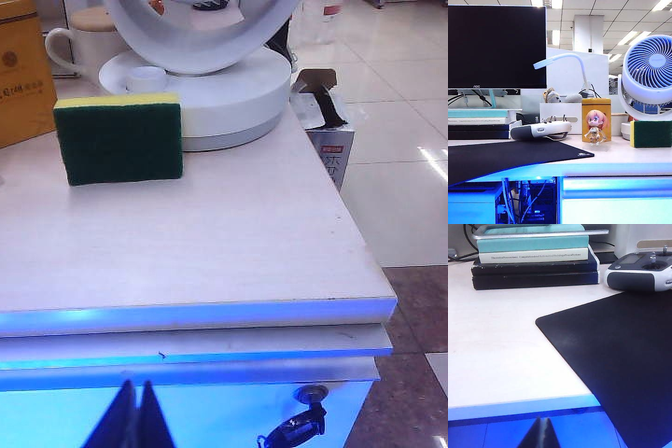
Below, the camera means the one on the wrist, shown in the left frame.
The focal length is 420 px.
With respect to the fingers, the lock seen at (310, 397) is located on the right.
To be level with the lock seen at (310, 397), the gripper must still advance 0.128 metres.
